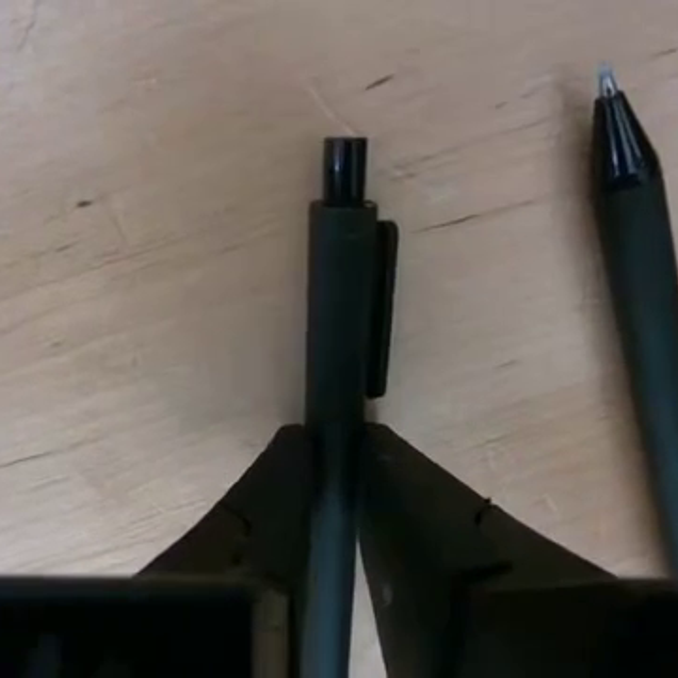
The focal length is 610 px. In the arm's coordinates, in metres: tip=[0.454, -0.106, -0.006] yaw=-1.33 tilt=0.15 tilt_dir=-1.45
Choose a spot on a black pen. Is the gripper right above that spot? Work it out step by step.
Black pen: pixel (628, 181)
Going straight down, the gripper lands at: (316, 452)
Gap right in the image: about 0.045 m
Gap up in the image: about 0.047 m
Image right, in the arm's axes = (cos(yaw), sin(yaw)) = (cos(-1.33), sin(-1.33)) = (0.238, -0.971)
Image up, in the arm's axes = (-sin(yaw), cos(yaw)) = (0.971, 0.238)
Move = gap right * image right + gap up * image up = 0.045 * (0.238, -0.971) + 0.047 * (0.971, 0.238) = (0.056, -0.033) m
Target = tip + move = (0.454, -0.106) + (0.056, -0.033) = (0.510, -0.139) m
Length of the move = sqrt(0.056^2 + (-0.033)^2) = 0.065 m
Lined up (within 0.02 m)? 0.065 >= 0.02, so no
